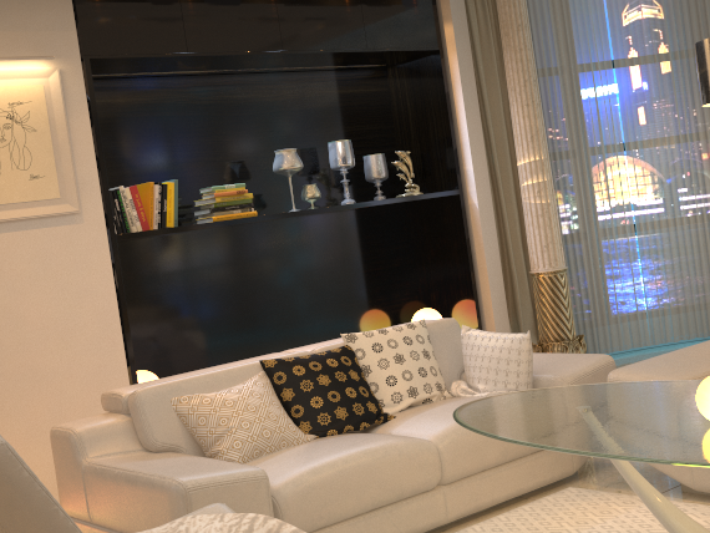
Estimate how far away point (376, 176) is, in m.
7.159
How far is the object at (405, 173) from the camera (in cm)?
706.6
